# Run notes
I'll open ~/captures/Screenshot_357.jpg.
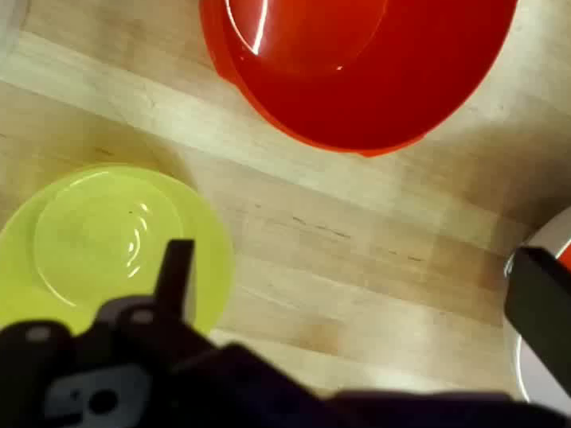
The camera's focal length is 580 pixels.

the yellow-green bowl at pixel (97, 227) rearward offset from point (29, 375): 223 mm
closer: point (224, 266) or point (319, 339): point (224, 266)
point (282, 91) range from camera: 308 mm
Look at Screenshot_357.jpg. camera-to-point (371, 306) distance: 401 mm
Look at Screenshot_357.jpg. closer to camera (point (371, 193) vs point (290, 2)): point (290, 2)
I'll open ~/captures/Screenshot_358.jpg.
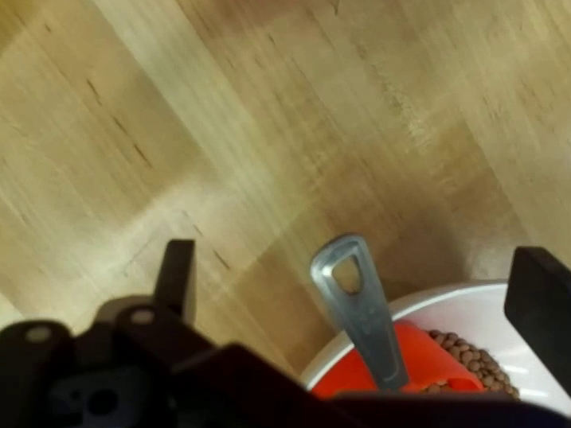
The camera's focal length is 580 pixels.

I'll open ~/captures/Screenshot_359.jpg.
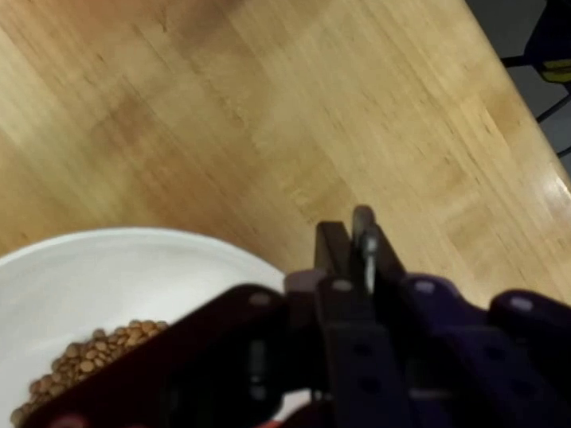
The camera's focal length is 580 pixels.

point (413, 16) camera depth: 276 mm
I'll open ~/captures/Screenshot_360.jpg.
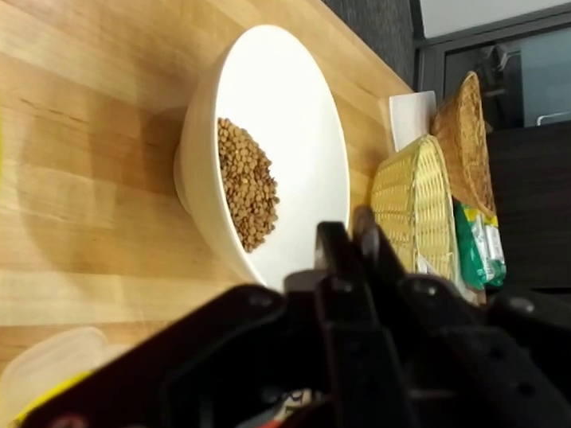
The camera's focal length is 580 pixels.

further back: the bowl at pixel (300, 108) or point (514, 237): point (514, 237)
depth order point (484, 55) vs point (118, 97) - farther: point (484, 55)
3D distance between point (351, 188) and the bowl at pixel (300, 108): 232 mm
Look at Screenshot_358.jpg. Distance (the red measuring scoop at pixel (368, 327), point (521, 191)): 136 mm
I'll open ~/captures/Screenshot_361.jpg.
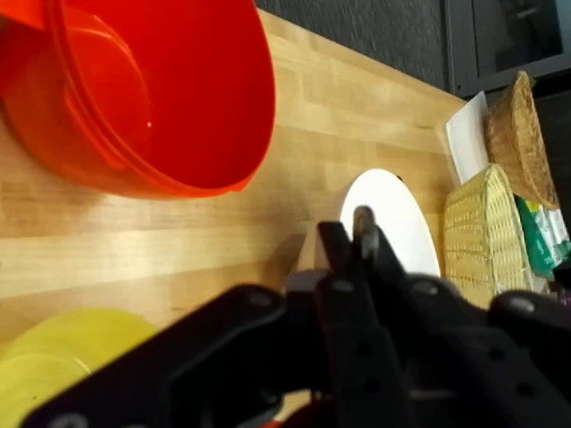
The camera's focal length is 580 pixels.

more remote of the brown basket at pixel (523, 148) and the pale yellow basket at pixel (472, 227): the brown basket
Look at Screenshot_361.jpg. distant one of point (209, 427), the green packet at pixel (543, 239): the green packet at pixel (543, 239)
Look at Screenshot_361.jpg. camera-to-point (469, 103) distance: 923 mm
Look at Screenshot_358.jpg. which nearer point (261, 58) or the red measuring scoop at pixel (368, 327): the red measuring scoop at pixel (368, 327)
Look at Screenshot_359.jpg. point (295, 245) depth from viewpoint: 277 mm
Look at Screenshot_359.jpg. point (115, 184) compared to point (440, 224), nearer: point (115, 184)
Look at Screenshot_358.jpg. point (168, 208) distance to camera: 249 mm
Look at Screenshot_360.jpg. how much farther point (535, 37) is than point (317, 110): 3779 mm
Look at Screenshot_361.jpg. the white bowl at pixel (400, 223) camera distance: 480 mm
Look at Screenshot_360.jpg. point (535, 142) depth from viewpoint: 1415 mm
